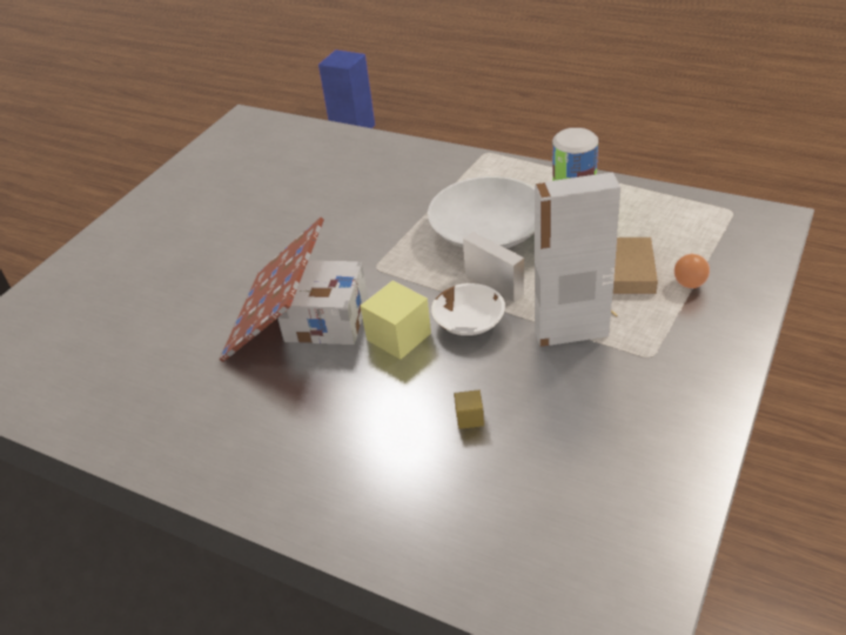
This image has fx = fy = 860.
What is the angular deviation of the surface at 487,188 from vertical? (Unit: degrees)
40
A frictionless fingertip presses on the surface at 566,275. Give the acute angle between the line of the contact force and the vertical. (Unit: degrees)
90
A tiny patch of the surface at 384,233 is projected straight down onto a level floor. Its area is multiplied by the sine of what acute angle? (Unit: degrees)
90
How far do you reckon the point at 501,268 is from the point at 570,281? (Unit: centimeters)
12
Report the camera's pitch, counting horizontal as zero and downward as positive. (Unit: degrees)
42
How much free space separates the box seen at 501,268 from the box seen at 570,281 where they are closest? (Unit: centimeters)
5
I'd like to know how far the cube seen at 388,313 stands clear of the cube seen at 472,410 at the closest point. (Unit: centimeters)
10
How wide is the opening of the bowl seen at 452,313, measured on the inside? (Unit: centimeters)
8
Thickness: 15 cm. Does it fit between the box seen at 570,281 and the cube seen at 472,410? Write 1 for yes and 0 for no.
0
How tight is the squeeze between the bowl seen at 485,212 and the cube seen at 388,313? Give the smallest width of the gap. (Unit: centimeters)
11
